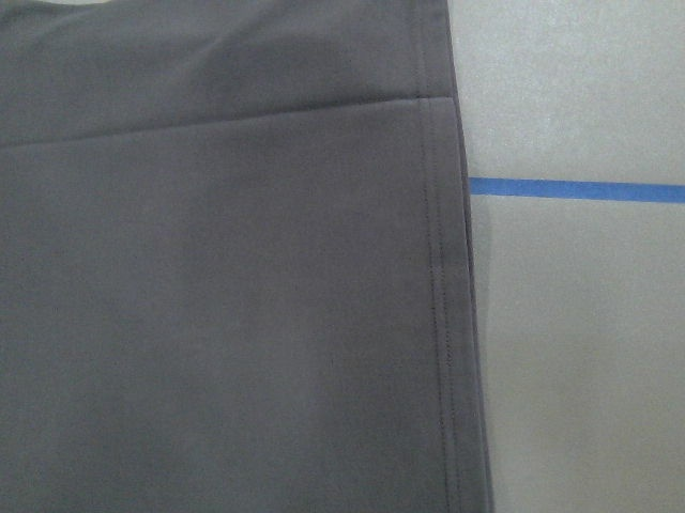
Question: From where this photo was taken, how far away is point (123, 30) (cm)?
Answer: Estimated at 33.8 centimeters.

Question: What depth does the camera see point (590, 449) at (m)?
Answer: That's 0.256 meters.

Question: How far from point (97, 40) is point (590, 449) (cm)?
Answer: Roughly 39.7 centimeters.

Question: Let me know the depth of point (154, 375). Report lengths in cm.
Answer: Around 29.7 centimeters.

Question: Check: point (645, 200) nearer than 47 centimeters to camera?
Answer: yes

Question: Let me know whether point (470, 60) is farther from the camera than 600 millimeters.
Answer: no

